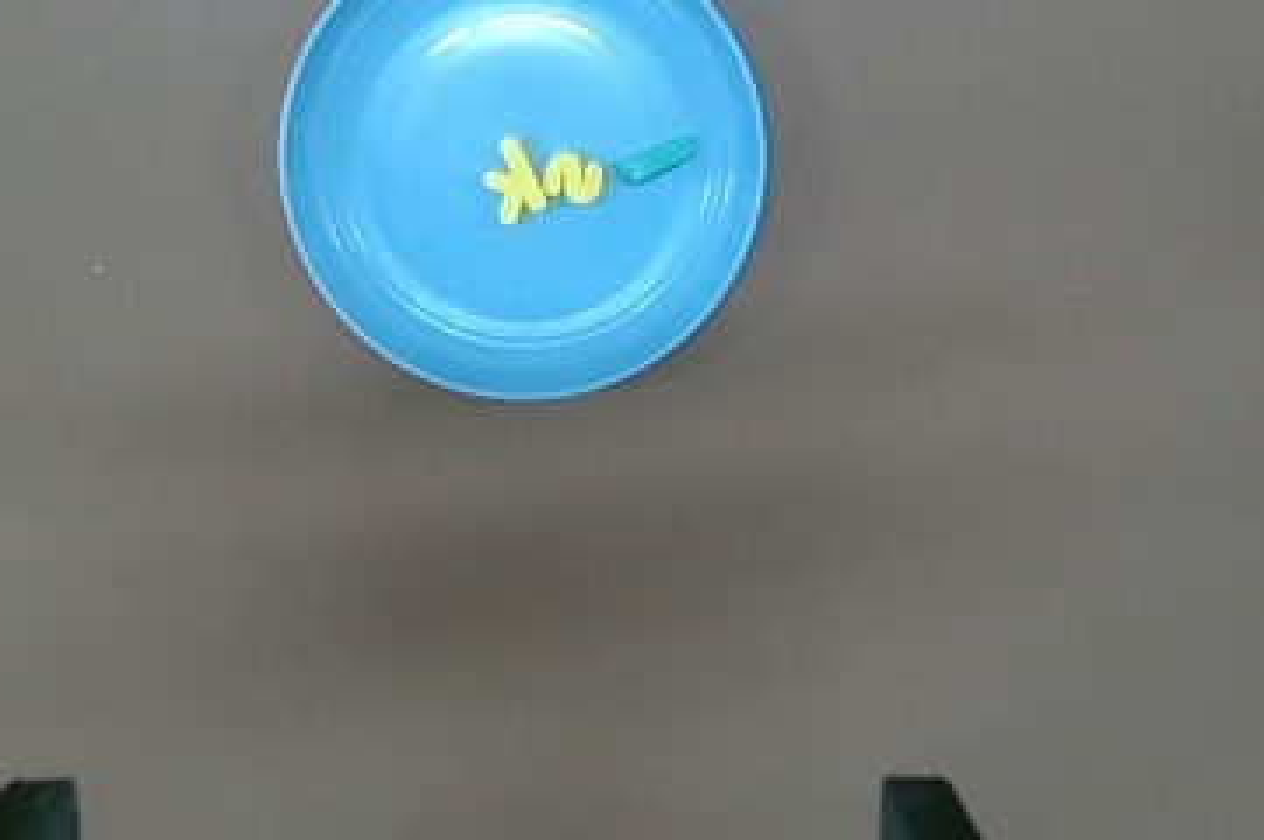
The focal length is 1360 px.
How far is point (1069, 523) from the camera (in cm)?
60.6
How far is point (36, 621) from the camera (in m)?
0.609
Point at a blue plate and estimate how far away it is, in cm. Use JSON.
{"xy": [526, 113], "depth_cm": 56.4}
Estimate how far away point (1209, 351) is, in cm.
59.2
